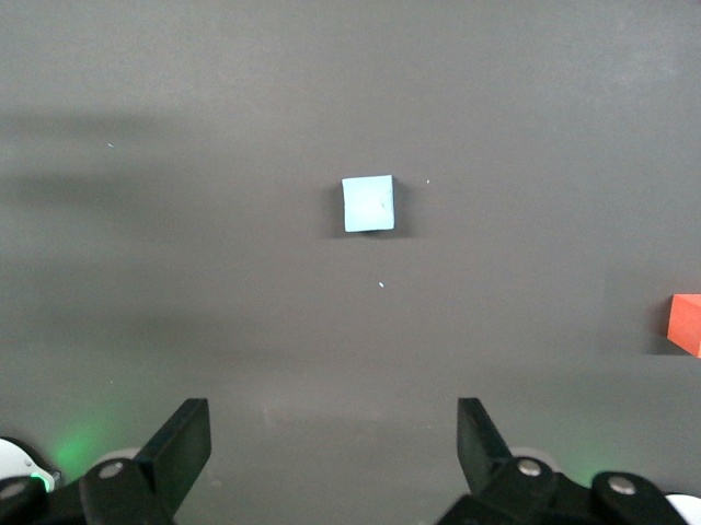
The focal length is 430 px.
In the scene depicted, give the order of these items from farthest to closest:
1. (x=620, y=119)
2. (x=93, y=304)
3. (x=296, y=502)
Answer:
(x=296, y=502) > (x=93, y=304) > (x=620, y=119)

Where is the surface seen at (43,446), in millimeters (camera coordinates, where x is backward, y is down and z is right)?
(-674, 294, -498)

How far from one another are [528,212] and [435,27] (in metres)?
0.253

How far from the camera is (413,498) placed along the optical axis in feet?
2.105

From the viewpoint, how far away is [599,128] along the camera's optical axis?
51.1 centimetres

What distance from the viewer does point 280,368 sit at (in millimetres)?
611

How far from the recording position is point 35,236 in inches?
23.54

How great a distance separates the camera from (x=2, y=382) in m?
0.653

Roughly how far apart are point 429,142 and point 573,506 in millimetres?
483

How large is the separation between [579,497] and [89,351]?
701 millimetres

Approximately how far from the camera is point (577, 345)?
57.1 cm

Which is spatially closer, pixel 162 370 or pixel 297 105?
pixel 297 105

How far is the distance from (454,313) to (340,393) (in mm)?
200

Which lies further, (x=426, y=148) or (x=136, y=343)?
(x=136, y=343)

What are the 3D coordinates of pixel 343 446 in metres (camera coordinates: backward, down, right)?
(-0.631, 0.274, -0.015)

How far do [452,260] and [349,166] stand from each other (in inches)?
7.18

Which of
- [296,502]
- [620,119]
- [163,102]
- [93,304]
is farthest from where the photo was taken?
[296,502]

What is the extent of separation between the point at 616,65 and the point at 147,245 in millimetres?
639

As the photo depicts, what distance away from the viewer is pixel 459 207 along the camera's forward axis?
545 mm

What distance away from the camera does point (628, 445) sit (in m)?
0.597

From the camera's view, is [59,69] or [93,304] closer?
[59,69]

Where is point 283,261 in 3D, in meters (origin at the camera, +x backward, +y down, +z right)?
(-0.578, -0.003, -0.096)

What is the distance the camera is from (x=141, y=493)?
101 mm
